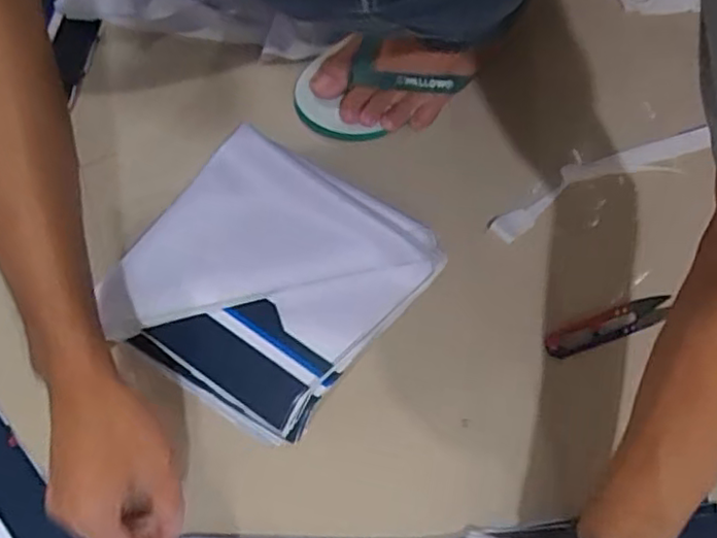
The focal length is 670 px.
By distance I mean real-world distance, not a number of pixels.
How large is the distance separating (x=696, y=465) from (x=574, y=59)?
16.32 inches

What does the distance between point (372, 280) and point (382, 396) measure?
99 millimetres

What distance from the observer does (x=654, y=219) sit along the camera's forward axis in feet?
1.976

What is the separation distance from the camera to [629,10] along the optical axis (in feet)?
2.319

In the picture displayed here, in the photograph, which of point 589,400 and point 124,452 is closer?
point 124,452

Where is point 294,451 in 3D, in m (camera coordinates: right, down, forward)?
(-0.054, 0.152, 0.562)

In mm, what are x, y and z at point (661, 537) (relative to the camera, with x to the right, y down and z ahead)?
(192, 170, 427)

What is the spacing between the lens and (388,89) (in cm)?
62.9

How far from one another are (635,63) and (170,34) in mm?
485

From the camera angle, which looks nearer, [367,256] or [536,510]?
[536,510]

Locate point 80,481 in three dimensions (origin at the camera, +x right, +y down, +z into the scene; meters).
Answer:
(-0.166, 0.127, 0.402)

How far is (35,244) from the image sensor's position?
39.9cm

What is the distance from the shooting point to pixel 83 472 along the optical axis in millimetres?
404

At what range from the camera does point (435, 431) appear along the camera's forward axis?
556mm

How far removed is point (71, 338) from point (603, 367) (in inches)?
16.32

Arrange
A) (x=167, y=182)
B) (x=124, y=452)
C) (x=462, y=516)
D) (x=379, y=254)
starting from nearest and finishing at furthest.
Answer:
1. (x=124, y=452)
2. (x=462, y=516)
3. (x=379, y=254)
4. (x=167, y=182)

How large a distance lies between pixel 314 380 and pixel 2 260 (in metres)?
0.251

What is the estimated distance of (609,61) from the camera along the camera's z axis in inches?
28.12

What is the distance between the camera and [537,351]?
0.572 m

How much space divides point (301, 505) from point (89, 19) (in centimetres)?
53.2

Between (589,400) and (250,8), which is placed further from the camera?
(250,8)

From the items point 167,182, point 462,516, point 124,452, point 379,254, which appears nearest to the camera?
point 124,452

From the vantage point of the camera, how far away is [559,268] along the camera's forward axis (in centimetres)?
60.2
